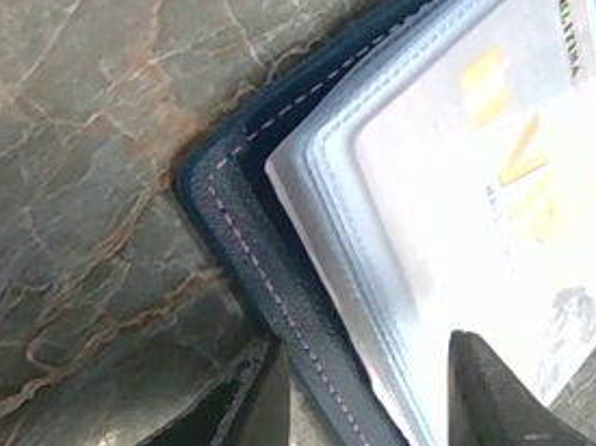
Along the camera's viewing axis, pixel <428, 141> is 5.6 in out.
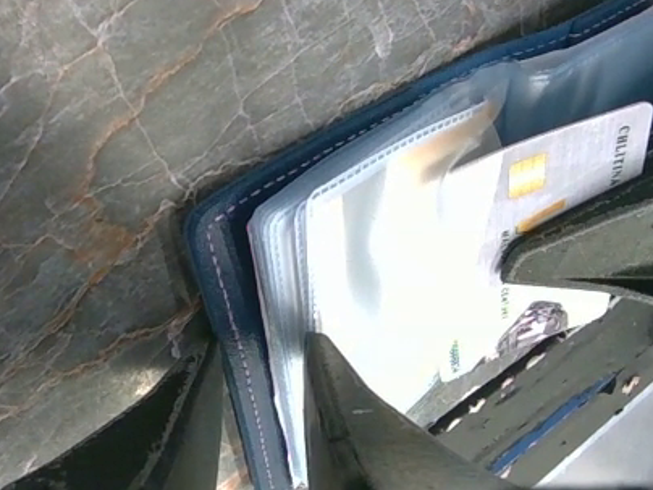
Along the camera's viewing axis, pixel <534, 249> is 6.8 in out.
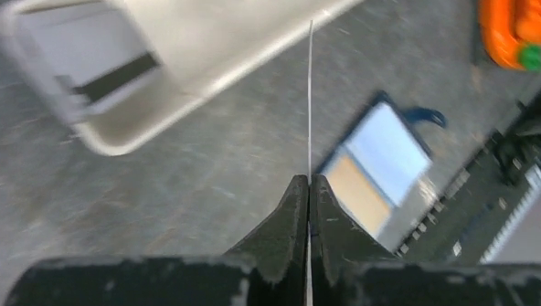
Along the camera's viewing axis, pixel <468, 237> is 18.6 in out.
